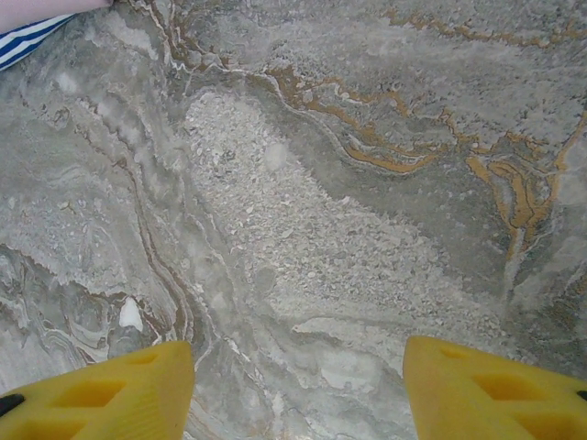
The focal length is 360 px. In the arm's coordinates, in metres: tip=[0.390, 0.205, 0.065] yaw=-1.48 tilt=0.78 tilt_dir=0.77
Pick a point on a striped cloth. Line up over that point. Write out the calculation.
Striped cloth: pixel (19, 41)
Where the gripper would land: (364, 330)
Error right in the image: about -0.261 m
Error up in the image: about 0.202 m
Image right, in the arm's axes = (cos(yaw), sin(yaw)) = (cos(-1.48), sin(-1.48)) = (0.091, -0.996)
Image up, in the arm's axes = (-sin(yaw), cos(yaw)) = (0.996, 0.091)
Move = error right * image right + error up * image up = -0.261 * (0.091, -0.996) + 0.202 * (0.996, 0.091) = (0.177, 0.278) m
Target = tip + move = (0.390, 0.205) + (0.177, 0.278) = (0.567, 0.483) m
Distance to move = sqrt(0.177^2 + 0.278^2) = 0.330 m
Lined up to begin with (within 0.02 m)? 0.330 >= 0.02, so no
